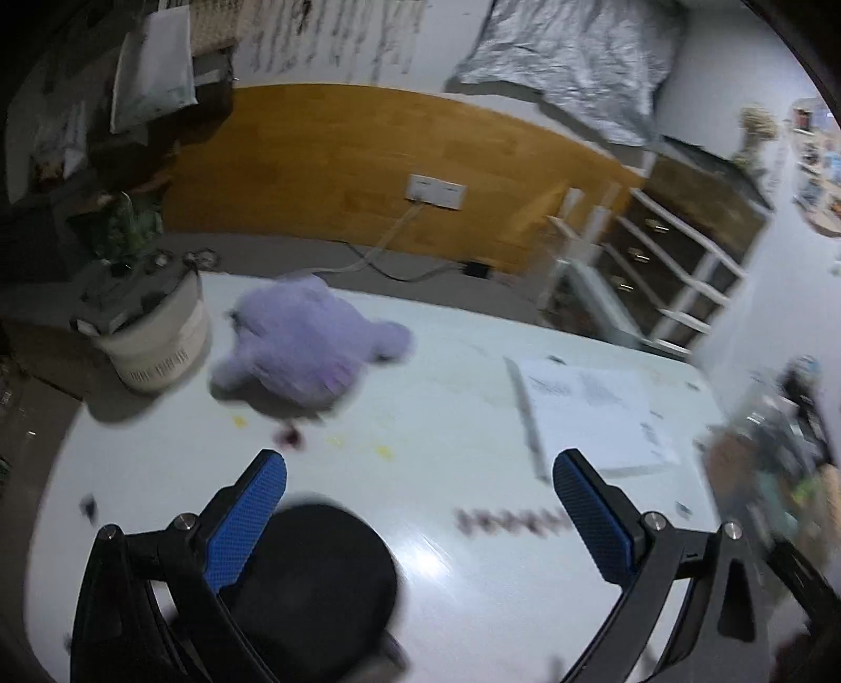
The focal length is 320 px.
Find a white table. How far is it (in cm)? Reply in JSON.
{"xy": [447, 436], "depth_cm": 35.1}
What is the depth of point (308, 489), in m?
0.275
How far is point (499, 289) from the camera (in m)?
0.991
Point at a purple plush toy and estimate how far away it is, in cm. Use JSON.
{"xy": [310, 342], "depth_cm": 28.1}
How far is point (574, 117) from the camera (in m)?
0.689
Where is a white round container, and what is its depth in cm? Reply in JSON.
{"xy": [158, 337], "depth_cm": 24.3}
